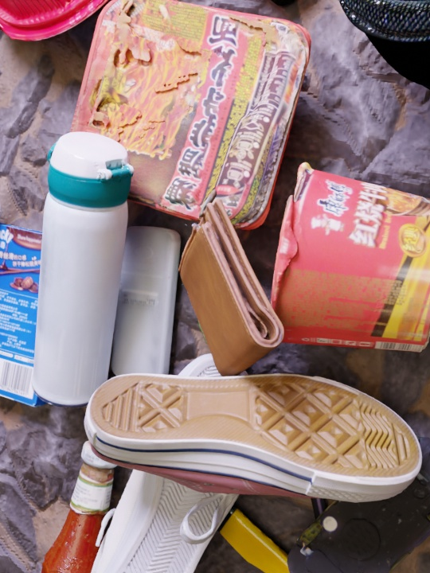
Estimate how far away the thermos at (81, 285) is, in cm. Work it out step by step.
Edge pixels: (94, 132), (67, 406)
Physical size across the view ≈ 22.3 cm
Apparent size = √((94 - 67)² + (406 - 132)²) = 275 px
Focal length ≈ 730 px
Depth = focal length · physical size / apparent size = 730 · 22.3 / 275 = 59.2 cm
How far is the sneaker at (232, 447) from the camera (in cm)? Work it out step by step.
Edge pixels: (85, 425), (421, 447)
Physical size across the view ≈ 24.9 cm
Apparent size = √((421 - 85)² + (447 - 425)²) = 337 px
Depth = focal length · physical size / apparent size = 730 · 24.9 / 337 = 53.9 cm
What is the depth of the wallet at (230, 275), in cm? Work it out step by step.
Edge pixels: (193, 226), (259, 359)
Physical size across the view ≈ 10.8 cm
Apparent size = √((259 - 193)² + (359 - 226)²) = 148 px
Depth = focal length · physical size / apparent size = 730 · 10.8 / 148 = 53.3 cm
